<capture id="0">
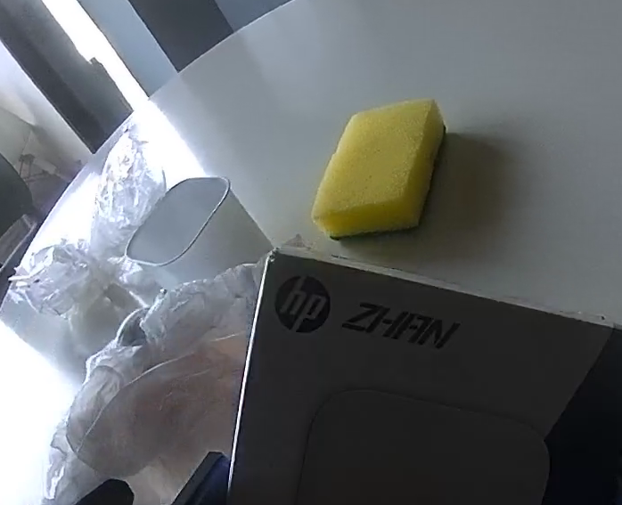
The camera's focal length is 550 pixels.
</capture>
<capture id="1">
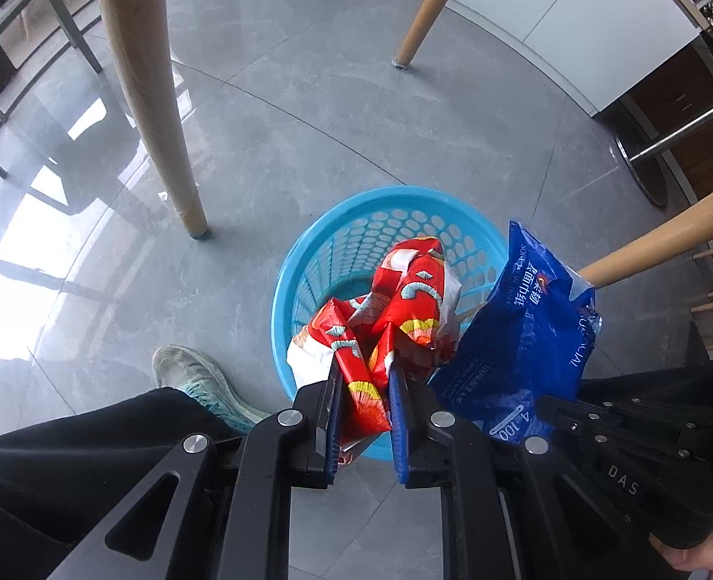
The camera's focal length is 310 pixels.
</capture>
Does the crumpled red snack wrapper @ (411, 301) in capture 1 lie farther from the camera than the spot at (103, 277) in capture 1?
no

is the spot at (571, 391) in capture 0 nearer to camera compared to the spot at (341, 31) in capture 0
yes

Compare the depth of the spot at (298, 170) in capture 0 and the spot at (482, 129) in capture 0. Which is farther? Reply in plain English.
The spot at (298, 170) in capture 0 sits farther back.

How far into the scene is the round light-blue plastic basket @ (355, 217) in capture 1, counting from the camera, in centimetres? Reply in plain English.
Depth: 31.8 cm.

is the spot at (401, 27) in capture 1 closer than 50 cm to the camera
no

